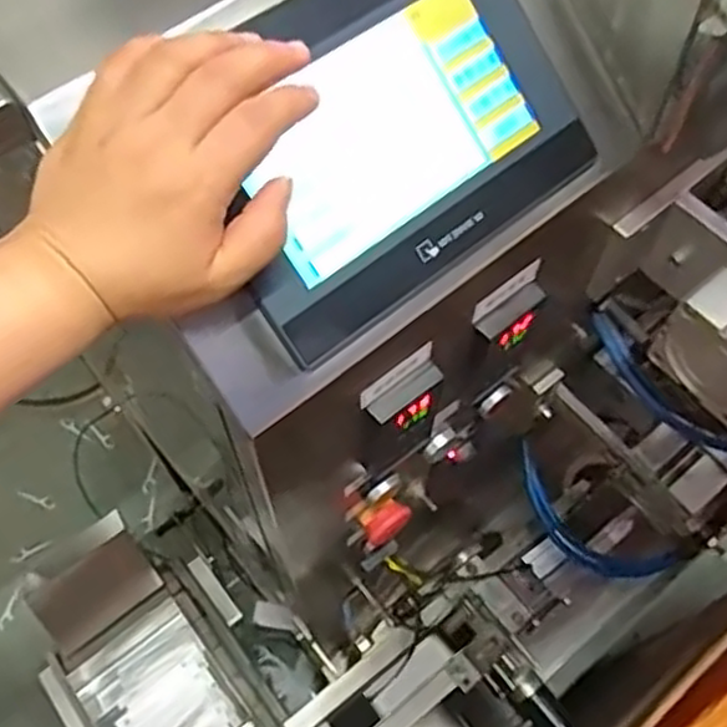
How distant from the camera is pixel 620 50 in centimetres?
49.4

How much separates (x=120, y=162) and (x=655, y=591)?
1.21 m

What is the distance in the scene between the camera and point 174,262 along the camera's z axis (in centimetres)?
31.4

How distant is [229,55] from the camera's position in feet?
1.04

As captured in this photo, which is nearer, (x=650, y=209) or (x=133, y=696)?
(x=650, y=209)

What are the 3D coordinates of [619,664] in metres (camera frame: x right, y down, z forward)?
(0.369, 0.433, 1.216)

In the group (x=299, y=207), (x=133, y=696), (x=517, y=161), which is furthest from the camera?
(x=133, y=696)

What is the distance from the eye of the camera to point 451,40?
41.3 centimetres

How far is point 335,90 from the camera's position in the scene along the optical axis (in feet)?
1.27

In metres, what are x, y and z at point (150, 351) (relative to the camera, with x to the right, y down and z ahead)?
(-0.354, -0.020, 1.369)

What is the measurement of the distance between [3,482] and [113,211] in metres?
1.16

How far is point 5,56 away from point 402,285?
0.21m

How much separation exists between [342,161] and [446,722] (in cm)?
88.3

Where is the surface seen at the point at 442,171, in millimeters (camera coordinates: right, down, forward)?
(40, -97, 415)

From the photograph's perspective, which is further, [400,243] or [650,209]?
[650,209]

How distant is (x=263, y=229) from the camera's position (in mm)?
331

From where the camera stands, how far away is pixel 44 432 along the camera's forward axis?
1344 mm

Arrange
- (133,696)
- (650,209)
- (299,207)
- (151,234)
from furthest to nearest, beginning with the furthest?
1. (133,696)
2. (650,209)
3. (299,207)
4. (151,234)

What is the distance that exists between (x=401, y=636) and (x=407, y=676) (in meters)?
0.04

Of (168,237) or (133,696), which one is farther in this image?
(133,696)

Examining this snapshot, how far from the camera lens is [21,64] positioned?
35.8 centimetres

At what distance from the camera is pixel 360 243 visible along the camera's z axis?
395mm

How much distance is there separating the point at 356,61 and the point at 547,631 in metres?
0.91
